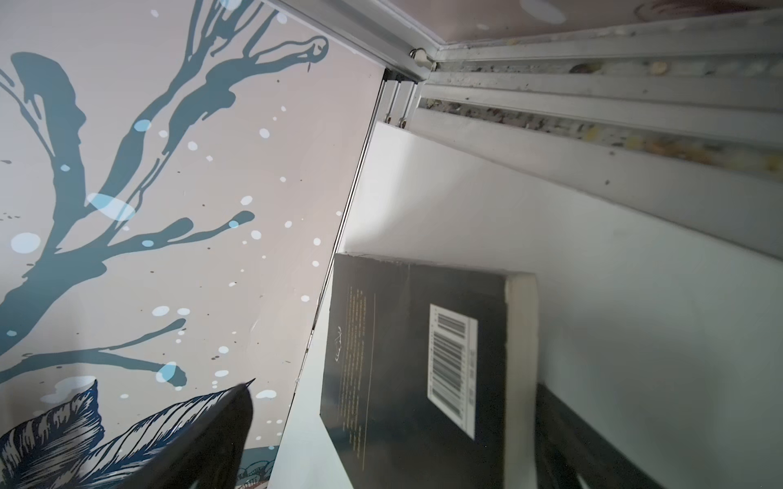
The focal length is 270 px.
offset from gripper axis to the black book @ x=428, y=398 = Right: 1.6cm and down: 2.3cm.
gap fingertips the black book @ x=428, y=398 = 3.3cm.
